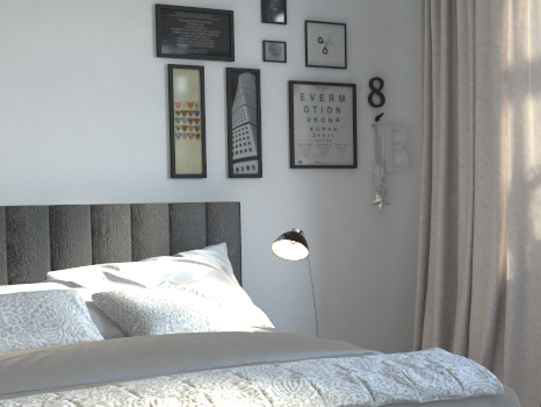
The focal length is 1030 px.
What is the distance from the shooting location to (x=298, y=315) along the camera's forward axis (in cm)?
496

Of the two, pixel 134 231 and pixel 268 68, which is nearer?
pixel 134 231

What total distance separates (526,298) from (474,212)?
1.56 feet

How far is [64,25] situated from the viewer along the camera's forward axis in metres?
4.48

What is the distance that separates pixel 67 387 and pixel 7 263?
1.39 m

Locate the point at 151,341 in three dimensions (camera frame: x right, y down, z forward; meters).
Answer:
(-0.37, 0.44, 3.32)

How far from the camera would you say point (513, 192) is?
4.34 meters

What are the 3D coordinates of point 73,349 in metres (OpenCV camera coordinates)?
(-0.60, 0.45, 3.23)

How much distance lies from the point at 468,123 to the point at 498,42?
0.43 meters

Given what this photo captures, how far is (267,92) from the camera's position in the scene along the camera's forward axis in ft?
16.1

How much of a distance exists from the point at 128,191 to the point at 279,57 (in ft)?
3.17

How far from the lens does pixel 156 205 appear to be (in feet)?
14.7

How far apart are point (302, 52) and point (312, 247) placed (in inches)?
36.6

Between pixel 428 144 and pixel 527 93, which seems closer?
pixel 527 93

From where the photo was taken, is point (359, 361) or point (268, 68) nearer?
point (359, 361)

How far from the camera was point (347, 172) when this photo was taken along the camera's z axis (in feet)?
16.7

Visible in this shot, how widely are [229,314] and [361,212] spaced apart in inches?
53.2

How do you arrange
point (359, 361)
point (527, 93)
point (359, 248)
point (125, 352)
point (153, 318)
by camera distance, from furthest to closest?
point (359, 248) > point (527, 93) > point (153, 318) > point (125, 352) > point (359, 361)

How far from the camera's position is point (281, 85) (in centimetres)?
493

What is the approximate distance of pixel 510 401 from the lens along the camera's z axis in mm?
2814

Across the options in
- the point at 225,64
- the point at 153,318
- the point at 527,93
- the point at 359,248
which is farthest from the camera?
the point at 359,248

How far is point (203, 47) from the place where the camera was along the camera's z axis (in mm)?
4744

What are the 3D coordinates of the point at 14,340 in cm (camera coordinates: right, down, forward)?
(-84, 45, 350)
